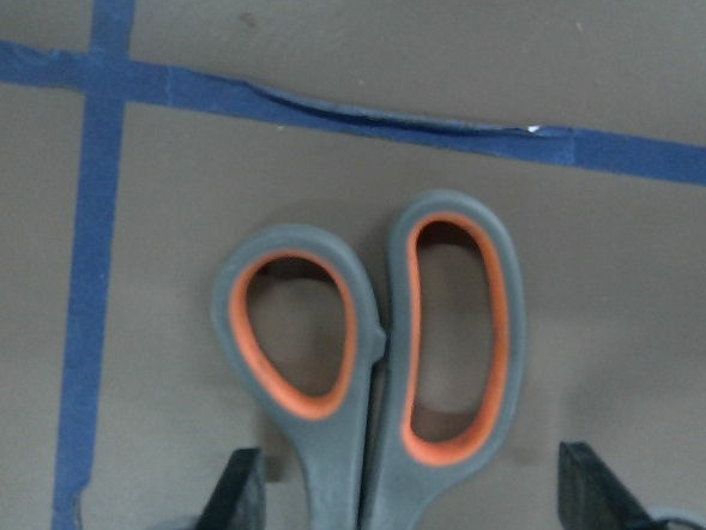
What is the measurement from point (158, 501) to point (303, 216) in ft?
0.29

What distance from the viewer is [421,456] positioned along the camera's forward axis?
145mm

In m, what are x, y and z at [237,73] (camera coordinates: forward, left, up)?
(0.141, 0.029, 0.048)

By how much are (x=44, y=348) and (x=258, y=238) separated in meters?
0.07

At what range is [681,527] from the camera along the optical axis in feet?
0.34

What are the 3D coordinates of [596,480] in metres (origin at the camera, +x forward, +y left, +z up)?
(0.126, -0.056, -0.049)

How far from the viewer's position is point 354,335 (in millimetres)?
140

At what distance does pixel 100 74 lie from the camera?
141 mm

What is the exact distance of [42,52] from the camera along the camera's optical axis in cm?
14.0

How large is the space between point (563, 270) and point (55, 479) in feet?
0.49

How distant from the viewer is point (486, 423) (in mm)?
147

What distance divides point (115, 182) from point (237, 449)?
78mm

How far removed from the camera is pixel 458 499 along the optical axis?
0.15m

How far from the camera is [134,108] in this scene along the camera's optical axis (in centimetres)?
14.2

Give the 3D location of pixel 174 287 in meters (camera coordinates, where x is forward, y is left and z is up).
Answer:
(0.147, 0.047, -0.006)

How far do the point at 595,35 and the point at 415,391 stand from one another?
0.339ft

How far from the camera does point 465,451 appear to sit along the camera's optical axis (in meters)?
0.15

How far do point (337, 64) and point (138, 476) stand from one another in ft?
0.40
